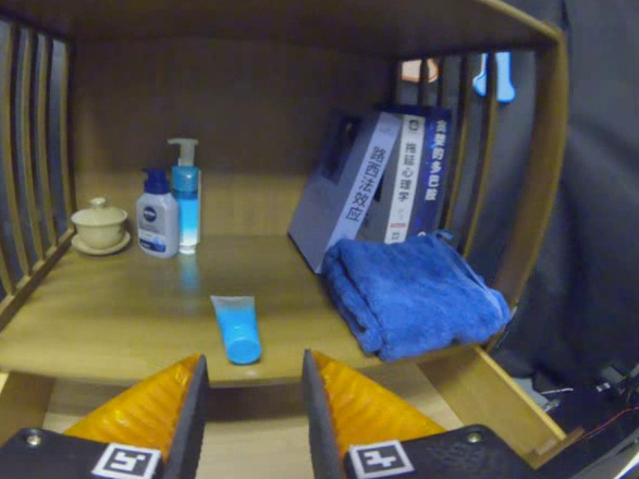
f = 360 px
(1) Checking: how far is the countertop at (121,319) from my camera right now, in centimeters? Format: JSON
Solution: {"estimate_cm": 31.6}
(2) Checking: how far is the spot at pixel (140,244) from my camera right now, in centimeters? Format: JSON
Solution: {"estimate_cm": 46.3}
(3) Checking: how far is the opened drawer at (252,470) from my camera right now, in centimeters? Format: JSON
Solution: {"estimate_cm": 28.3}
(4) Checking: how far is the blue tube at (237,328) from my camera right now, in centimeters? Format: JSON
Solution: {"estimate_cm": 29.9}
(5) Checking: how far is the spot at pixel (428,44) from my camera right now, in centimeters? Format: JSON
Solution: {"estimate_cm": 39.1}
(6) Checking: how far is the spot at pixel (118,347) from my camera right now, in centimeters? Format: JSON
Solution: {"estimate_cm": 27.5}
